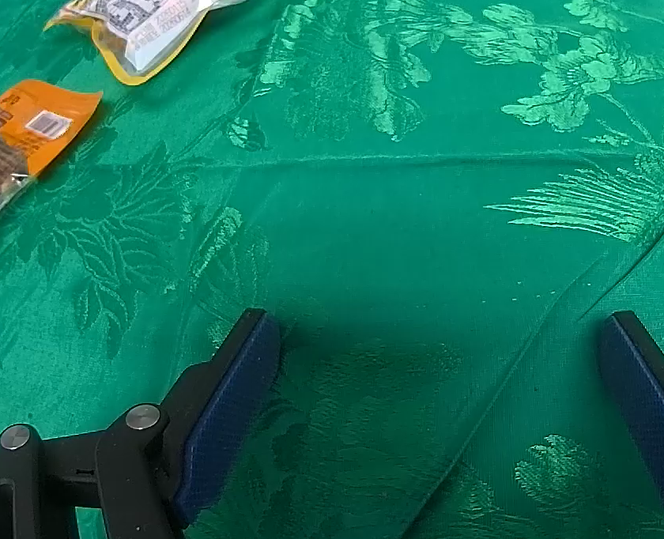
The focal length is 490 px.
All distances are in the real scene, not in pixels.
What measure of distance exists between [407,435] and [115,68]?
0.179 metres

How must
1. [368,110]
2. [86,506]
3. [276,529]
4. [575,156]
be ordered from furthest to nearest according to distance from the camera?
[368,110] > [575,156] > [276,529] > [86,506]

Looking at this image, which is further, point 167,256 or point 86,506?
point 167,256

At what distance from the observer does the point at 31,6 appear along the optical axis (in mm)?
285

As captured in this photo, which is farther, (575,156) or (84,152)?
(84,152)

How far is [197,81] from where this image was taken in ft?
0.614

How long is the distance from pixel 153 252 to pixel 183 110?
6.4 cm

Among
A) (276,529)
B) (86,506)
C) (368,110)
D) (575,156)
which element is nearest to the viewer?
(86,506)

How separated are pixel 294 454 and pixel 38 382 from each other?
0.286ft

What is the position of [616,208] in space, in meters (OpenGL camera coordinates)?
(0.082, 0.016, -0.123)

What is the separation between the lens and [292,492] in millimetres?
107

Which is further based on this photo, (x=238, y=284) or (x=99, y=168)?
(x=99, y=168)

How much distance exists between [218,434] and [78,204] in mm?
119

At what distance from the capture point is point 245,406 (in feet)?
0.334

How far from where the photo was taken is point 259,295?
0.134 meters

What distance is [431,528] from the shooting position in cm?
9.7

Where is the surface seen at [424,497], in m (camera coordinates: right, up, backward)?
(0.018, -0.052, -0.101)

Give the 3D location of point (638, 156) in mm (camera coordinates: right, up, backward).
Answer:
(97, 34, -130)

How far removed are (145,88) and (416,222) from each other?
0.136 m

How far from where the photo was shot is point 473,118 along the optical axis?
150mm

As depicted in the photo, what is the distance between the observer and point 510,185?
13.5 cm

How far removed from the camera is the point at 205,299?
0.136 metres

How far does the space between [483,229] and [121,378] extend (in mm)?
111
